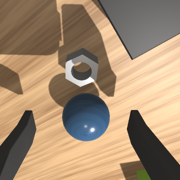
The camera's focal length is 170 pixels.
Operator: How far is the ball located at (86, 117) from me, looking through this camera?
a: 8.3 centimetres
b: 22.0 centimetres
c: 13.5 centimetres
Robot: c
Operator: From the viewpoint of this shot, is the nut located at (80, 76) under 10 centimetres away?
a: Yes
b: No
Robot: b
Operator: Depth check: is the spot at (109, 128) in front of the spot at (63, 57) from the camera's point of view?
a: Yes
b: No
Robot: b
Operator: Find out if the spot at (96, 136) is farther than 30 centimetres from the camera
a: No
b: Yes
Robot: a
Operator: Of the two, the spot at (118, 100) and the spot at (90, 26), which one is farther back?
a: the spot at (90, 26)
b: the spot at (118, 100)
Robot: b
